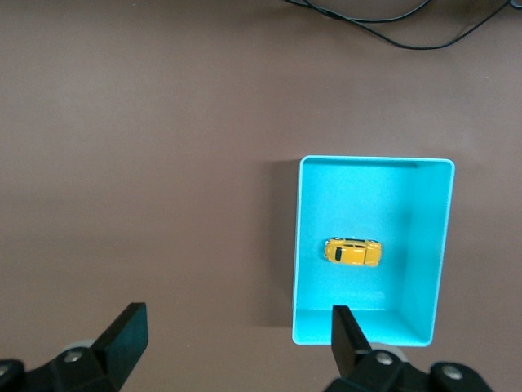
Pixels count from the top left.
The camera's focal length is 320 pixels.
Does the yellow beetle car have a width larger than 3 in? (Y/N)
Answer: N.
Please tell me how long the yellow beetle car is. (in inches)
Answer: 4.0
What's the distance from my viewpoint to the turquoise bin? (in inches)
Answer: 23.4
